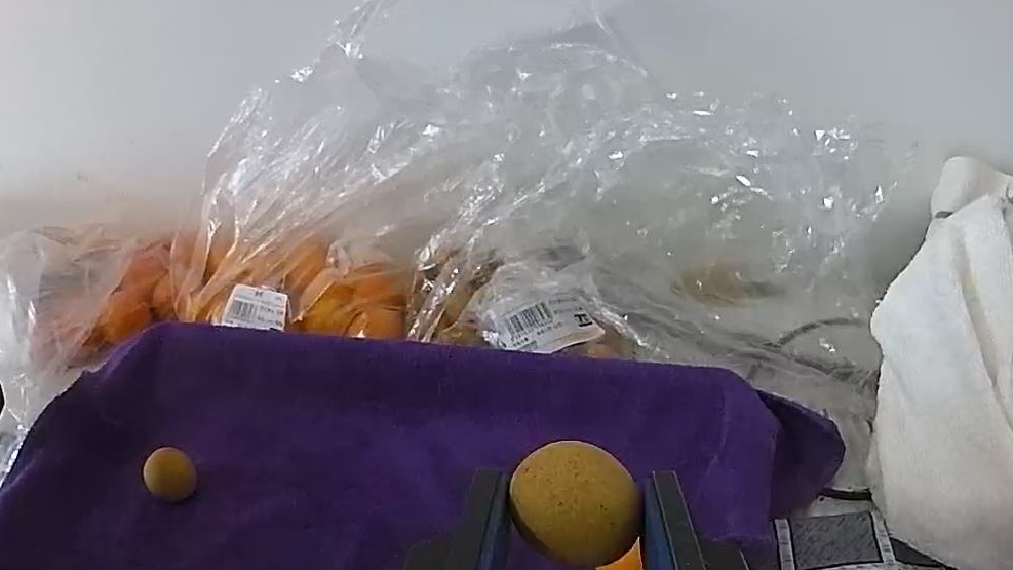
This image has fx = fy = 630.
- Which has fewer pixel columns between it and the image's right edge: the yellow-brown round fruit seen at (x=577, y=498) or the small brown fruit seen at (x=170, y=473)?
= the yellow-brown round fruit
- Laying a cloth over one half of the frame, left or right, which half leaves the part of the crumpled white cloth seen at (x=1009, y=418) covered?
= right
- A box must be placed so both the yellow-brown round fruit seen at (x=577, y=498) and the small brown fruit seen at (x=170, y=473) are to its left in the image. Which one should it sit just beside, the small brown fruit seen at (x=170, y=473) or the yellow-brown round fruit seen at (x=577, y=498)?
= the yellow-brown round fruit
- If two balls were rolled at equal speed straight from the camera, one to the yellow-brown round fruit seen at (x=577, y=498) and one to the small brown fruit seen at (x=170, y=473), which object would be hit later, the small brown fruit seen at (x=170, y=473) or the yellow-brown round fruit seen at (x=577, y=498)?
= the small brown fruit
